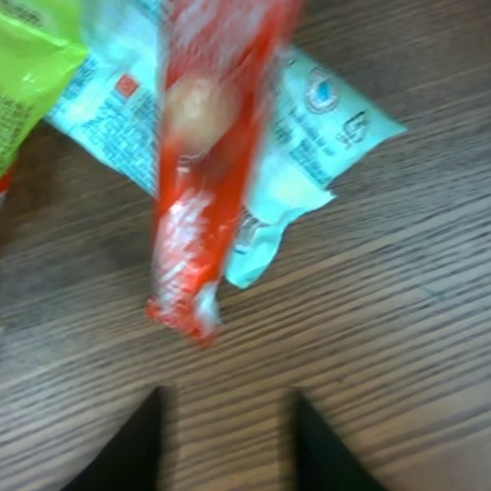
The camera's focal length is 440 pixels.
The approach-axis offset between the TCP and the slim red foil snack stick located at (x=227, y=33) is 0.026m.
